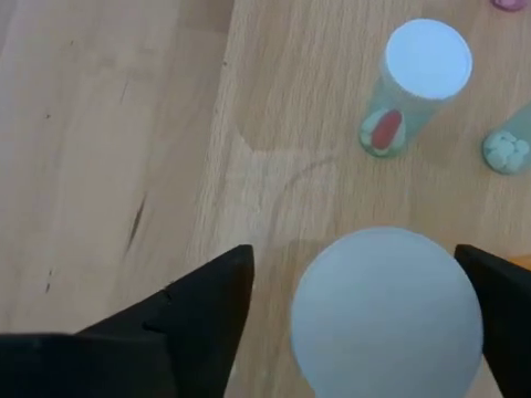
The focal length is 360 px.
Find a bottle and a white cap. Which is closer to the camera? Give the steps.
Bottle: at (427, 59), depth ≈ 10.5 cm
White cap: at (387, 321), depth ≈ 7.5 cm
Depths: 7.5 < 10.5
Closer to the camera: white cap
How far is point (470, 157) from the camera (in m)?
0.17
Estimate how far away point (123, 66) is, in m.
0.21
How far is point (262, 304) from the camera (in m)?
0.15
